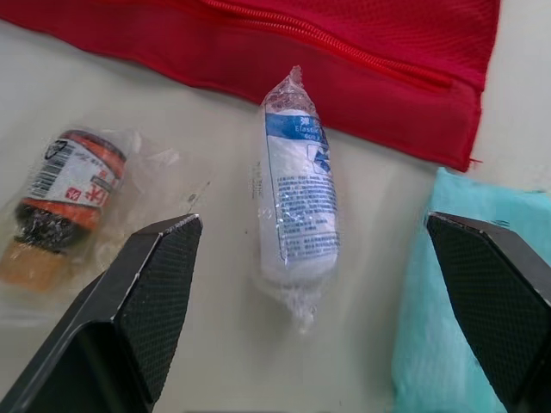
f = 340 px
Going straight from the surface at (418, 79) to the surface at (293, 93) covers seven centimetres.
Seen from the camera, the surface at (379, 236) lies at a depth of fourteen centimetres.
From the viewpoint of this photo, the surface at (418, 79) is seventeen centimetres away.
